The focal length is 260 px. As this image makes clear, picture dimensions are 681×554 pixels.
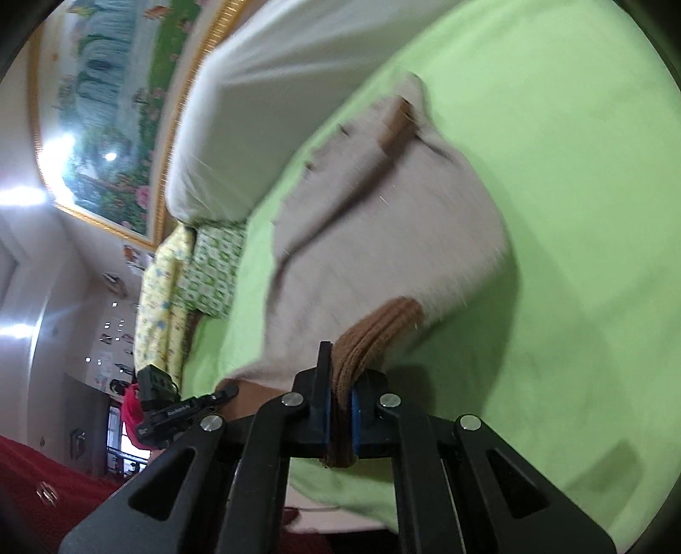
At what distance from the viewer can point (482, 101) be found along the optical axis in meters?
0.234

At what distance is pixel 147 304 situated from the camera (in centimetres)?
80.1

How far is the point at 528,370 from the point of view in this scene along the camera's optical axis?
143 mm

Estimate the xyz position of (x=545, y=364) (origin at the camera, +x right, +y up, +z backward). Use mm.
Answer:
(143, -57, -134)

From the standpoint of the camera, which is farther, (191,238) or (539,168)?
(191,238)

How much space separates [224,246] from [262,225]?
22.5 cm

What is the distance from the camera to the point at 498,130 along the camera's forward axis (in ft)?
0.693

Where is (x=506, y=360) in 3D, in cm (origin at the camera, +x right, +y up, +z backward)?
(12.4, -5.8, -16.0)

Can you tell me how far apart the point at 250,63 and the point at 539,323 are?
66.2 centimetres

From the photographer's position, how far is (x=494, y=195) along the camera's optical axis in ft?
0.677

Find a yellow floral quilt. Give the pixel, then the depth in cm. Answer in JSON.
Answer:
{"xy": [159, 298], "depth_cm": 79.5}

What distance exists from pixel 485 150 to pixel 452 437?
27.2 centimetres

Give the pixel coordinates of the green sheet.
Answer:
[574,212]

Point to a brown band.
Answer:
(398, 124)

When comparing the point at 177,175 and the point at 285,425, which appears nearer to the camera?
the point at 285,425

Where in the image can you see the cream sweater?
(375, 222)

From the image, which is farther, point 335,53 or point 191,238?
point 191,238

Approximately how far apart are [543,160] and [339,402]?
25.3 cm

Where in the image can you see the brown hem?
[370,336]

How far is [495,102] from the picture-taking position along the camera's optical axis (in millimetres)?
216

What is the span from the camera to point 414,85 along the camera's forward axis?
33.4 cm

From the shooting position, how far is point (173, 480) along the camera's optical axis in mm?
47
